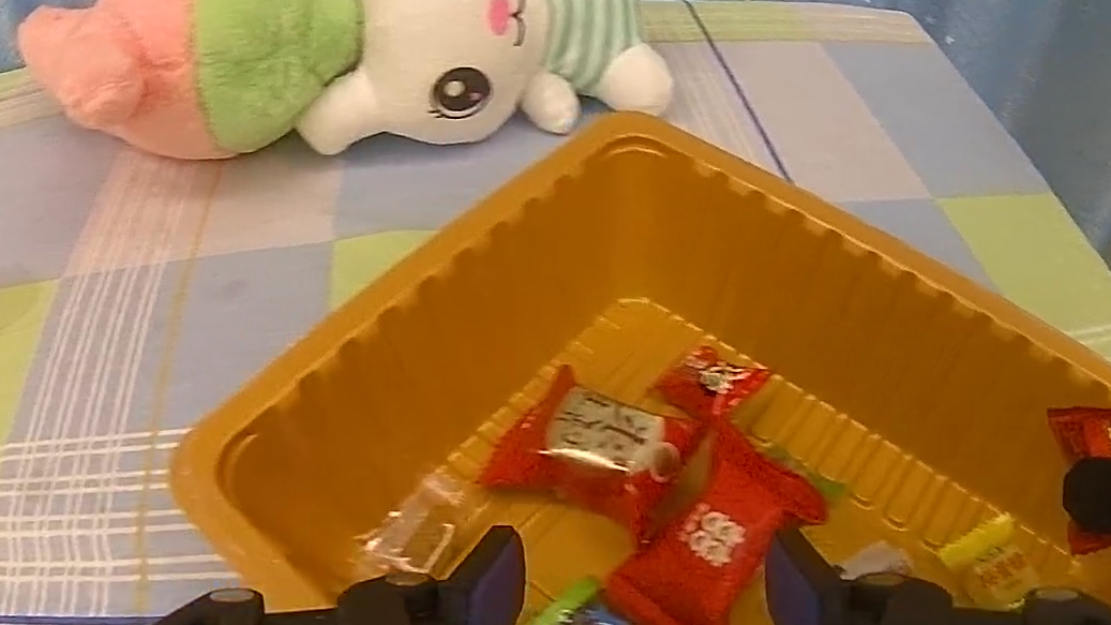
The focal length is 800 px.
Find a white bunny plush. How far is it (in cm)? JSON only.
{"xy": [486, 16], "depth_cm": 34.1}
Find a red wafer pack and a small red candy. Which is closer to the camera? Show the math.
Red wafer pack: at (605, 457), depth ≈ 24.1 cm
Small red candy: at (701, 384), depth ≈ 27.6 cm
Comparison: 24.1 < 27.6
Closer to the camera: red wafer pack
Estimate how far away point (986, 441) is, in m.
0.263
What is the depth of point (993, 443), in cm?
26.1
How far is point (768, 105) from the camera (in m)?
0.434
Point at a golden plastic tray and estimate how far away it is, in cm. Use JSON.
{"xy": [642, 243], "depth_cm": 31.0}
